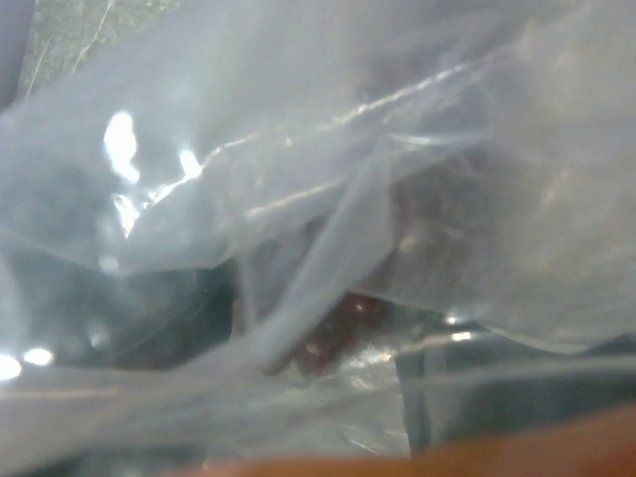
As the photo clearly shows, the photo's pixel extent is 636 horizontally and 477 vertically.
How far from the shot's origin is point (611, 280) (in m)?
0.124

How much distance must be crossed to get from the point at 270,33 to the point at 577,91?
159 mm

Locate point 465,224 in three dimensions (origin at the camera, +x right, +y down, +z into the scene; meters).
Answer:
(0.052, -0.004, 0.146)

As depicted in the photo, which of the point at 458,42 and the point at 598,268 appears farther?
the point at 458,42

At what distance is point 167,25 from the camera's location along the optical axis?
0.911 ft

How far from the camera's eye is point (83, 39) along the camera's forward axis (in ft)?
1.181

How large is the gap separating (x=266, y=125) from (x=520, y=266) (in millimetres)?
147

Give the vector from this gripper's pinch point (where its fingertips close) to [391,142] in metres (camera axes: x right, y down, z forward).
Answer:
(0.031, -0.057, 0.019)

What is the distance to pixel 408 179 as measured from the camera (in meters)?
0.155

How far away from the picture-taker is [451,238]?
0.148m

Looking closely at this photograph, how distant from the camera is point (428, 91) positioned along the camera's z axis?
6.40 inches

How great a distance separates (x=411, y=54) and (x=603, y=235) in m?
0.106

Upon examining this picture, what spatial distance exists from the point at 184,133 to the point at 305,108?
9.2 cm

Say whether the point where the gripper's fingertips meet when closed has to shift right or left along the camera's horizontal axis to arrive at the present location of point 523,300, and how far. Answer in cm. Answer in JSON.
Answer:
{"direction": "right", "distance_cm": 7.3}

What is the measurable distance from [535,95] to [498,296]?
0.074m

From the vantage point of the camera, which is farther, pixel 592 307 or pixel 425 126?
pixel 425 126

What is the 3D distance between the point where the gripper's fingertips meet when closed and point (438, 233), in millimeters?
50

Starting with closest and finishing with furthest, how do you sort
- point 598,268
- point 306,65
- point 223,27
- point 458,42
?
point 598,268 < point 458,42 < point 306,65 < point 223,27

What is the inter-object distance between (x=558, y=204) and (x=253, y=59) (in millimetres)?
178

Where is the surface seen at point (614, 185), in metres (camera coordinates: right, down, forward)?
(0.092, -0.016, 0.123)

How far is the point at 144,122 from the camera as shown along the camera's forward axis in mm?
269

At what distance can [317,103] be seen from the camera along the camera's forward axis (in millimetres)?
198

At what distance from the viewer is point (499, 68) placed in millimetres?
147

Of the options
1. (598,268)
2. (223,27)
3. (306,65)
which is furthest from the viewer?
(223,27)

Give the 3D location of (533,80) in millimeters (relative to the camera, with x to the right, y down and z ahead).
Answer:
(75, -56, 140)

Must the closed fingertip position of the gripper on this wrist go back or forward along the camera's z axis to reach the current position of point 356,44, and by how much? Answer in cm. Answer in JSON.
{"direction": "forward", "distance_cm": 3.8}

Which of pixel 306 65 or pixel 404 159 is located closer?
pixel 404 159
